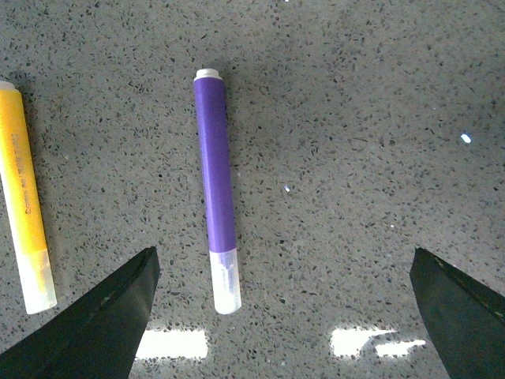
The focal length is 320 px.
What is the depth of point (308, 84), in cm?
17.0
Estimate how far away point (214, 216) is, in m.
0.17
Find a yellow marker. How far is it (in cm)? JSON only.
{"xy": [16, 166], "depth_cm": 17.3}
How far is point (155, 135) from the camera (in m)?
0.18
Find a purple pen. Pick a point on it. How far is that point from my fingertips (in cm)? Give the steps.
Where the fingertips would meet: at (280, 260), depth ≈ 10.2 cm
Purple pen: at (209, 87), depth ≈ 16.3 cm
Ahead = object depth - fingertip depth = 16.3 - 10.2 = 6.1 cm
Right of the fingertips ≈ -3.1 cm
Down from the fingertips ≈ -7.7 cm
Distance = √(ahead² + right² + down²) = √(6.1² + (-3.1)² + (-7.7)²) = 10.3 cm
